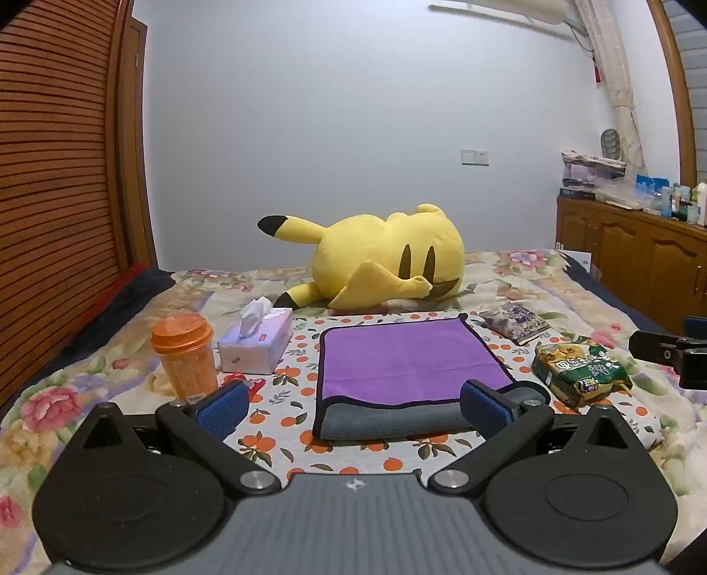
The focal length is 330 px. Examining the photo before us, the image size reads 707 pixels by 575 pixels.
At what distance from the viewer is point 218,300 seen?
34.28 inches

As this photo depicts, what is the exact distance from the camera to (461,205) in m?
1.802

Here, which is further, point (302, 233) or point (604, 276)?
point (604, 276)

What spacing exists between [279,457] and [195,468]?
1.044ft

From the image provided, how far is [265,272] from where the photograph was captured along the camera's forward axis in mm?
1119

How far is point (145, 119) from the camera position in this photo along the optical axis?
1505 millimetres

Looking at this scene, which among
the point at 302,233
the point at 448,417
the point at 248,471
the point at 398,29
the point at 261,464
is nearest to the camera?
the point at 248,471

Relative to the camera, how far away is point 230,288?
96.4 centimetres

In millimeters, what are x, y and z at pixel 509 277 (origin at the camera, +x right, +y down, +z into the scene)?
(497, -95, 986)

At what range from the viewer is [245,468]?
0.065m

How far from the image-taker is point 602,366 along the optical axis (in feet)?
1.312

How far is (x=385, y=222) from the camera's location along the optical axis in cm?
84.6

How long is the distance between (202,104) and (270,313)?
5.533ft

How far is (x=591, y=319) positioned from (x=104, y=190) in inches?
54.33

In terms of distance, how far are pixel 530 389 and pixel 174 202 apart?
2032 millimetres

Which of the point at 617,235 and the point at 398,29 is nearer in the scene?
the point at 617,235

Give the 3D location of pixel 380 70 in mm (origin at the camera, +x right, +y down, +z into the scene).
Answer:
(136, -1330, 1508)

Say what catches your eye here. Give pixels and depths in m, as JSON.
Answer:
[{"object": "green snack bag", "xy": [579, 372], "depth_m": 0.392}, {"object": "orange-print cloth", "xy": [282, 425], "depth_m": 0.397}, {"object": "purple towel", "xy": [406, 358], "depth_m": 0.542}, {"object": "orange bottle", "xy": [185, 354], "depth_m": 0.346}, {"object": "tissue box", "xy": [256, 341], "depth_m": 0.502}, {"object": "purple packet", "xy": [515, 323], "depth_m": 0.589}]
